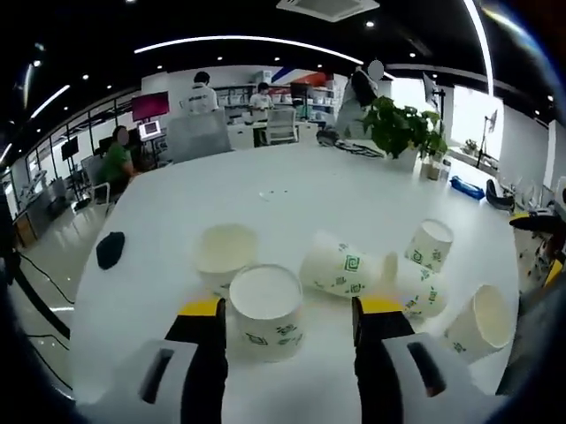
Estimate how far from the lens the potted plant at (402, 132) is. 0.572 m
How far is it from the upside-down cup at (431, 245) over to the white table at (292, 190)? 0.359 m
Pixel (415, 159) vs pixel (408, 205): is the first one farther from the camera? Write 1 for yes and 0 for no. 1
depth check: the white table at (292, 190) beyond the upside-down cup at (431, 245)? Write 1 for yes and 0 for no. 1
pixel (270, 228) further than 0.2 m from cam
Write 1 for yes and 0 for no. 1
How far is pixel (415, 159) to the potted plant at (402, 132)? 0.171 m
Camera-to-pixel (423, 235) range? 0.182 m
